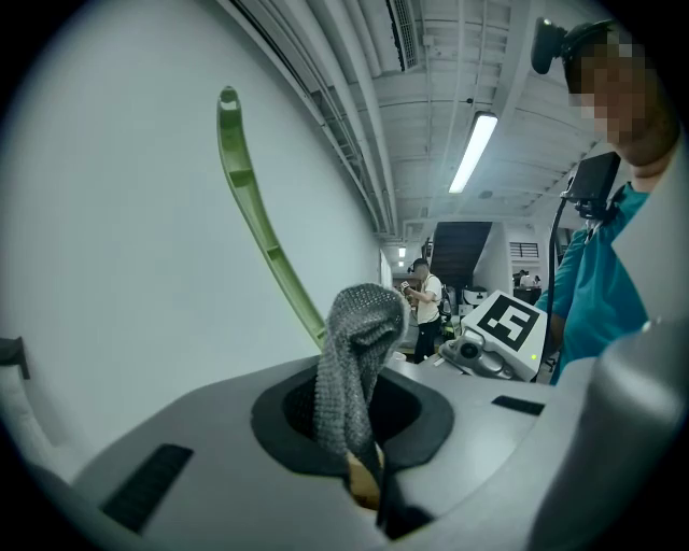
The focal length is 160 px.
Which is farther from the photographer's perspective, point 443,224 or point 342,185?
point 443,224

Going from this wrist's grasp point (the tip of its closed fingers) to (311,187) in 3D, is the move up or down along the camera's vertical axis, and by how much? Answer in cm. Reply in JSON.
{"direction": "up", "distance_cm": 63.3}

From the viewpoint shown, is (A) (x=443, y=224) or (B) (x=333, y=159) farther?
(A) (x=443, y=224)

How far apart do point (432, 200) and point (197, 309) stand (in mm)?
2967

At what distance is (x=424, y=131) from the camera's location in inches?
46.63

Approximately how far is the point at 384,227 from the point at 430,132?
194.2cm

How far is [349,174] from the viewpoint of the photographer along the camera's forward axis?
5.711 ft

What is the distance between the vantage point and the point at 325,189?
1.201 metres

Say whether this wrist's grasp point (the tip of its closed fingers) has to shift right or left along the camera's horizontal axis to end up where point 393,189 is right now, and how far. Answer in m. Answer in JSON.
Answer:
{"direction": "right", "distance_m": 0.597}

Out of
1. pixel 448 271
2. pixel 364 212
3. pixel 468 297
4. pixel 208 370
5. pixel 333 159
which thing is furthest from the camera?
pixel 448 271

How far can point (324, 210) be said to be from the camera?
1.195m

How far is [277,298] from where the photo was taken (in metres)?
0.752

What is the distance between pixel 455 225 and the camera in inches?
107.44

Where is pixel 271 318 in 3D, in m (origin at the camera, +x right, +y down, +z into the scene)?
(-0.346, 0.215, 0.717)

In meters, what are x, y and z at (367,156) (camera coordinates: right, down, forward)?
(0.205, -1.045, 1.257)

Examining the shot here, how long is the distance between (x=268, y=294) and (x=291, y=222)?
409 millimetres

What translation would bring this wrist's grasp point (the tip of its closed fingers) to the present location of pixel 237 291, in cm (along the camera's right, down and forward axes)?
(-42.0, 1.6, 44.3)

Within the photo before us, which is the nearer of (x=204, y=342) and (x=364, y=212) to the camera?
(x=204, y=342)

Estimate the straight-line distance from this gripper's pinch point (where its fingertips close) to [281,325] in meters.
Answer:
0.776

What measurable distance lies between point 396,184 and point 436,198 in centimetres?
73.2

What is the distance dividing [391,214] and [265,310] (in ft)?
7.774

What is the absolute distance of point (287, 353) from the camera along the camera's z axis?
31.69 inches

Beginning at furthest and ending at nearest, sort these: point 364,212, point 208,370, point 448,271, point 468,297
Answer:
point 448,271
point 468,297
point 364,212
point 208,370

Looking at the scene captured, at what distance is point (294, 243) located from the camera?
87.8cm

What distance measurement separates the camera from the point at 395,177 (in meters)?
1.935

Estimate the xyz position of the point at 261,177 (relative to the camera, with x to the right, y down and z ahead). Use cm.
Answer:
(-37.7, -43.5, 62.0)

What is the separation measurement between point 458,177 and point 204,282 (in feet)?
7.227
